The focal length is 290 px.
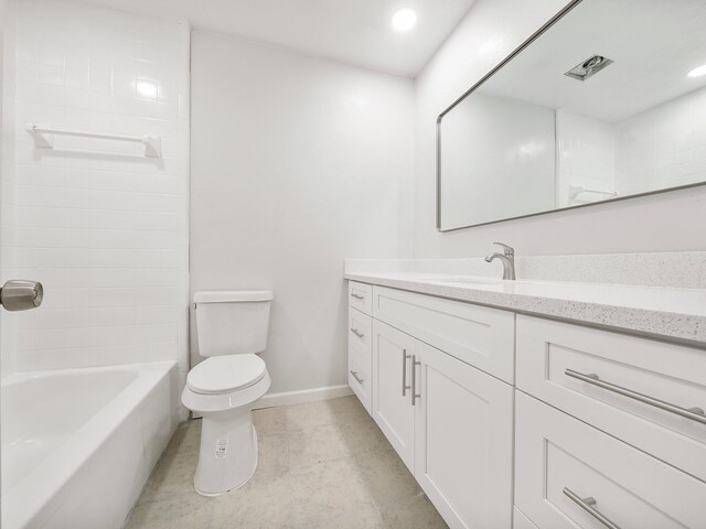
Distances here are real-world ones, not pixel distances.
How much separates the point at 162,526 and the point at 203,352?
712 millimetres

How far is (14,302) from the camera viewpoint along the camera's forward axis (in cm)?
44

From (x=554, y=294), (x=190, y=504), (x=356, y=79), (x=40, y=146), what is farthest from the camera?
(x=356, y=79)

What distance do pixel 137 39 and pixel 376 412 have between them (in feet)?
7.54

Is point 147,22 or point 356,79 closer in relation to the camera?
point 147,22

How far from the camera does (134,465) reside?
3.61 feet

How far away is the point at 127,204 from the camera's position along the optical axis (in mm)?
1538

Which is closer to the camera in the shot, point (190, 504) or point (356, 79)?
point (190, 504)

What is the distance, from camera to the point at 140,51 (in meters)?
1.57

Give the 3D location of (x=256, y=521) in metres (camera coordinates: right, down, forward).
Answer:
(-0.34, 0.91, 1.03)

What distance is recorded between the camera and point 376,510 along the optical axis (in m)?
1.08

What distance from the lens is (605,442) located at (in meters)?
0.50

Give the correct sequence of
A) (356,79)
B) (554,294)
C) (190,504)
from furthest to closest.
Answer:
(356,79) → (190,504) → (554,294)

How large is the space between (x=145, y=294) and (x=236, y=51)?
1524 millimetres

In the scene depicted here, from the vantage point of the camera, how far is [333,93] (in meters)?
1.94

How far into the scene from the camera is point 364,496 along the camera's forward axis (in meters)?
1.14

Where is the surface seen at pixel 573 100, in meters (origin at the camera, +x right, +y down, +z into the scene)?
(0.82, -0.61, 1.08)

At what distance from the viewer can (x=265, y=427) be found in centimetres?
159

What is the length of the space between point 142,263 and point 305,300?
0.91m

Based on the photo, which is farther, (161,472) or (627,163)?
(161,472)

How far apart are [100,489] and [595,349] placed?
1.35 metres

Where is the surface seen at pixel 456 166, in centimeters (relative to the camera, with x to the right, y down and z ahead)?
(60, -57, 169)

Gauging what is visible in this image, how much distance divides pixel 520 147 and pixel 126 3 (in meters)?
2.09
